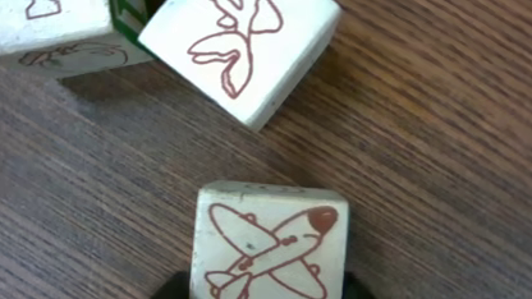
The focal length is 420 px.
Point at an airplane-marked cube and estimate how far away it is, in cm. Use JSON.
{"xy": [270, 228], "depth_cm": 8.3}
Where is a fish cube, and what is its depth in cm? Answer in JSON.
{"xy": [238, 31], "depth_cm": 8.3}
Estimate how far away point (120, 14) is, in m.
0.090
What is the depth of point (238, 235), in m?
0.083
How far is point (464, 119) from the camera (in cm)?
11.1
